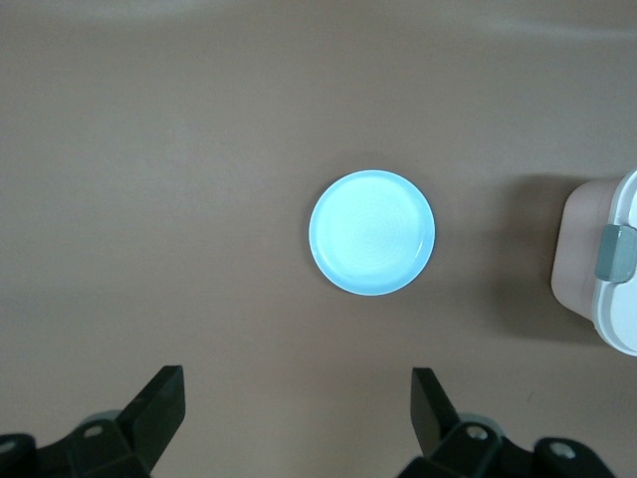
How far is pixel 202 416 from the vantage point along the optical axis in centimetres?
62.0

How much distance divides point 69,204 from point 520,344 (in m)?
0.734

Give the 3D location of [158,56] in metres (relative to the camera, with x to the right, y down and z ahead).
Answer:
(-0.239, -0.274, 0.560)

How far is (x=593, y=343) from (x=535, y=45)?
468mm

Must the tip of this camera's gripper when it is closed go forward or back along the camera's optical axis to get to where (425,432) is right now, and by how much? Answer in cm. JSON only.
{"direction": "back", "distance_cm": 3.4}

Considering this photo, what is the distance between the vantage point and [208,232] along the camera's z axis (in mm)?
588

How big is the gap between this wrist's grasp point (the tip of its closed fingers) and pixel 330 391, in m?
0.485

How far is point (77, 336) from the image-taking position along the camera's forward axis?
23.77 inches

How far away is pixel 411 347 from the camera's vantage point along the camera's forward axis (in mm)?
609

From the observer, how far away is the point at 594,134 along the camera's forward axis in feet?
1.889

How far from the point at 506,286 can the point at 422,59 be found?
1.203ft

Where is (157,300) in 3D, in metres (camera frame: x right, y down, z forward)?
(-0.255, 0.089, 0.599)

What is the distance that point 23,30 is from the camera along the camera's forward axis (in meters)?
0.555

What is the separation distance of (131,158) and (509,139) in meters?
0.567

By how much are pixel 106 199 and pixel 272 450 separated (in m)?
0.475

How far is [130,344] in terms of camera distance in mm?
606

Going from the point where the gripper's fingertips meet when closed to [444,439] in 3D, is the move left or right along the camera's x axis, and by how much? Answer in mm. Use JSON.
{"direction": "right", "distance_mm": 45}

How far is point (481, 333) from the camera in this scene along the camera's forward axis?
607mm

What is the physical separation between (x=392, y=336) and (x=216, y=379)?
0.947 feet

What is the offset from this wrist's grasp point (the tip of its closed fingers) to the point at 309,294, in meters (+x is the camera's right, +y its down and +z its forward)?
(-0.009, 0.017, 0.435)

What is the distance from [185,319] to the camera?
60.2 cm

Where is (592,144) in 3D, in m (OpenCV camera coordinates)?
(0.409, -0.149, 0.577)
